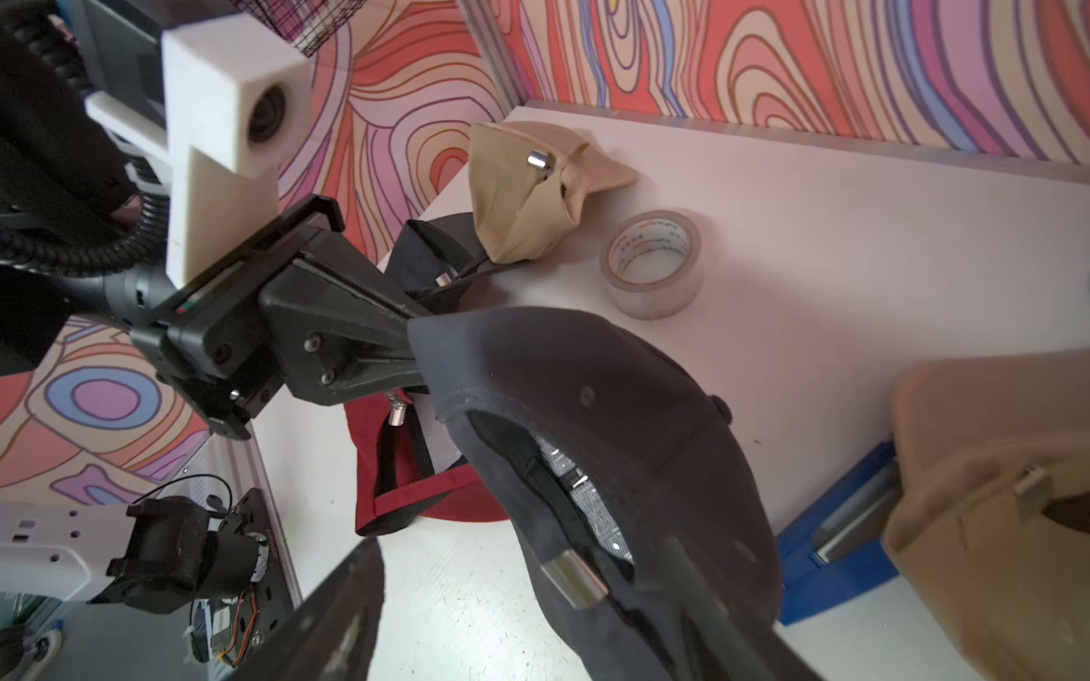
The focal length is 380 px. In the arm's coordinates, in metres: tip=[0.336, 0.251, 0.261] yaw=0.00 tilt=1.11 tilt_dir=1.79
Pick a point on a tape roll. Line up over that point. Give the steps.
Tape roll: at (649, 261)
Spot straight below the gripper: (660, 602)
Offset right in the picture: about 0.045 m, ignoring height (the point only appears left of the landing spot because of the viewpoint)
Offset up in the picture: about 0.305 m
Picture right, in the arm's axes = (cos(yaw), sin(yaw)) = (cos(0.00), sin(0.00)) = (1.000, 0.000)
Picture up, in the arm's axes = (-sin(yaw), cos(yaw)) = (0.000, 1.000)
Move = offset right * picture right + offset up * picture up = 0.045 * (1.000, 0.000) + 0.305 * (0.000, 1.000) = (0.045, 0.305) m
Goal = tip + move = (0.336, 0.251) + (0.045, 0.305) = (0.381, 0.556) m
Length of the move = sqrt(0.045^2 + 0.305^2) = 0.308 m
Lined up already (within 0.02 m)? 0.308 >= 0.02, so no
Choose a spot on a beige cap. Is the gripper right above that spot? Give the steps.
Beige cap: at (546, 216)
Spot straight below the gripper: (660, 602)
Offset right in the picture: about -0.046 m
Offset up in the picture: about 0.318 m
Picture right, in the arm's axes = (cos(yaw), sin(yaw)) = (cos(0.00), sin(0.00)) = (1.000, 0.000)
Picture up, in the arm's axes = (-sin(yaw), cos(yaw)) = (0.000, 1.000)
Move = offset right * picture right + offset up * picture up = -0.046 * (1.000, 0.000) + 0.318 * (0.000, 1.000) = (-0.046, 0.318) m
Goal = tip + move = (0.336, 0.251) + (-0.046, 0.318) = (0.290, 0.569) m
Length of the move = sqrt((-0.046)^2 + 0.318^2) = 0.321 m
Lined up (within 0.02 m)? 0.321 >= 0.02, so no
